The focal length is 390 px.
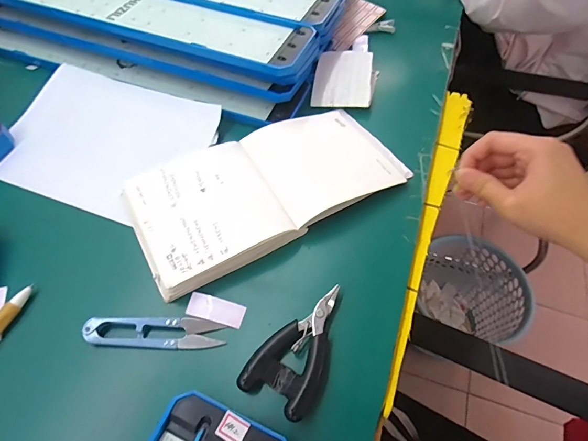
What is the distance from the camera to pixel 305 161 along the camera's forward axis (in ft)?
1.245

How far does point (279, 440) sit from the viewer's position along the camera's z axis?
0.804ft

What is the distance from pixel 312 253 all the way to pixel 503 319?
954 mm

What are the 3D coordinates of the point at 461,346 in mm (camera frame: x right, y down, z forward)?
(180, 136, 417)

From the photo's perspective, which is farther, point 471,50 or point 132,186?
point 471,50

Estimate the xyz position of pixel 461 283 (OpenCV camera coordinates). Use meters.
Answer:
(0.472, 0.176, 1.095)

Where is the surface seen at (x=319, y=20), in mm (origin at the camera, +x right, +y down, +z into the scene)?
(29, -227, 440)

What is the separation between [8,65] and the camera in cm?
47.5

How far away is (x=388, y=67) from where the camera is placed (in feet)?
1.593

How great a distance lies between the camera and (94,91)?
439 millimetres

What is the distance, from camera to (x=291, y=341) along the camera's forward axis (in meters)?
0.279

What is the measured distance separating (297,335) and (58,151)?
317 millimetres

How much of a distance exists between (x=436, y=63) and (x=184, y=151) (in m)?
0.328

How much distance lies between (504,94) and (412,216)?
1.830ft

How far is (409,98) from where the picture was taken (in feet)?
1.460

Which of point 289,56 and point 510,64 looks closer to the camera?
point 289,56

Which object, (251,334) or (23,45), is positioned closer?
(251,334)

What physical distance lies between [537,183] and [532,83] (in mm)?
552

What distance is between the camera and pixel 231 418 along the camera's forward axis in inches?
9.95

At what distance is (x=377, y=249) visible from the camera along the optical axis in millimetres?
328

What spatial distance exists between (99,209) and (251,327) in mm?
188

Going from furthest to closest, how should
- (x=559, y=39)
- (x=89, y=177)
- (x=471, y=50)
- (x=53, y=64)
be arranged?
(x=471, y=50) → (x=559, y=39) → (x=53, y=64) → (x=89, y=177)

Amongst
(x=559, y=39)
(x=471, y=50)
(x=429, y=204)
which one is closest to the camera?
(x=429, y=204)
